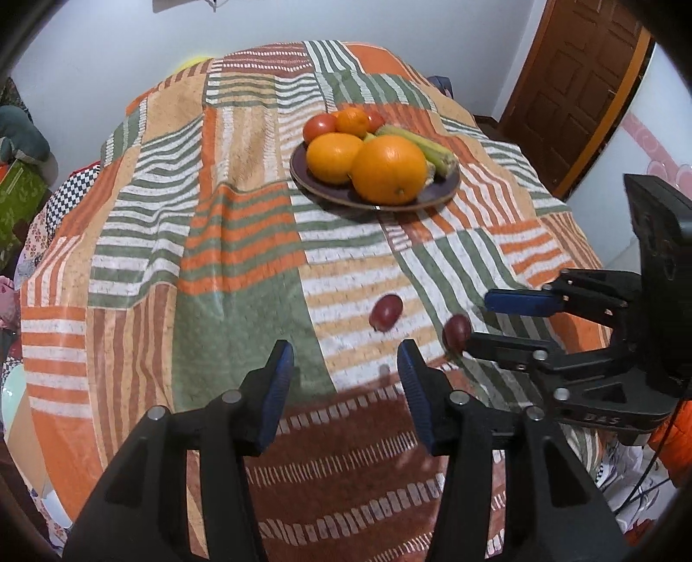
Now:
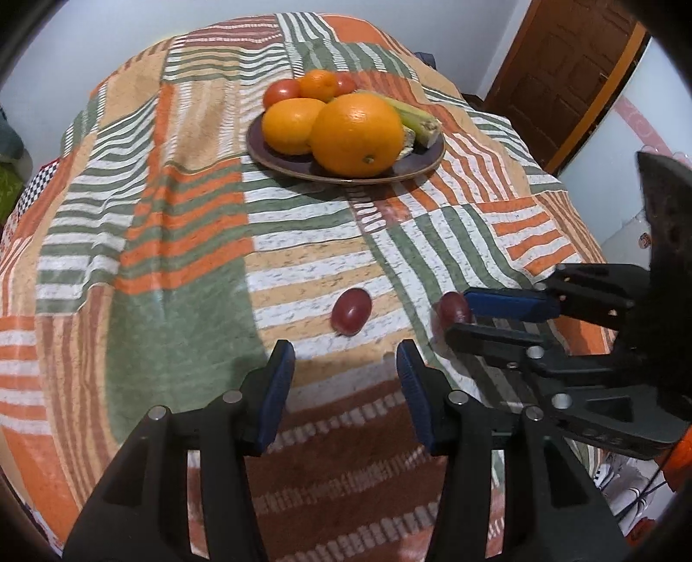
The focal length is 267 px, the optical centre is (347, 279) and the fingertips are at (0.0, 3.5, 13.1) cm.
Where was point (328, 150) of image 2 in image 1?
[366, 183]
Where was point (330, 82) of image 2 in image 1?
[363, 120]
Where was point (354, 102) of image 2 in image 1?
[388, 144]
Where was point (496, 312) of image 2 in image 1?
[510, 309]
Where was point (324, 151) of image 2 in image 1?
[362, 183]
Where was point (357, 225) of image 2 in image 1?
[388, 245]
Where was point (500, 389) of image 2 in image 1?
[512, 389]
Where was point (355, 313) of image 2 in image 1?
[390, 313]
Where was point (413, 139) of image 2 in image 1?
[433, 172]
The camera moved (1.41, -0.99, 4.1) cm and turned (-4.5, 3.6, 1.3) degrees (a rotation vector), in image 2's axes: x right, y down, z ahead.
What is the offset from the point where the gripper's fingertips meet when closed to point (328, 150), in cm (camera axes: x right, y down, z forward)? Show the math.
Same point in image 1: (366, 183)
Lens distortion: too large to triangulate
Depth ≈ 16.1 cm
Right of the camera ≈ -1.2 cm
Down from the camera ≈ -8.5 cm
Offset = (right, down, depth) - fingertips = (-1.2, -8.5, 16.1) - (0.0, 3.5, 13.1) = (-1.2, -12.0, 3.0) cm
Between the fingers? no
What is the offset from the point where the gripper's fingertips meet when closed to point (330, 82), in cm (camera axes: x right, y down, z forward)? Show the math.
Same point in image 1: (363, 120)
Lens distortion: too large to triangulate
Depth ≈ 20.0 cm
Right of the camera ≈ -1.6 cm
Down from the camera ≈ -18.4 cm
Offset = (right, down, depth) - fingertips = (-1.6, -18.4, 20.0) - (0.0, 3.5, 13.1) = (-1.6, -21.9, 6.9) cm
Between the fingers? no
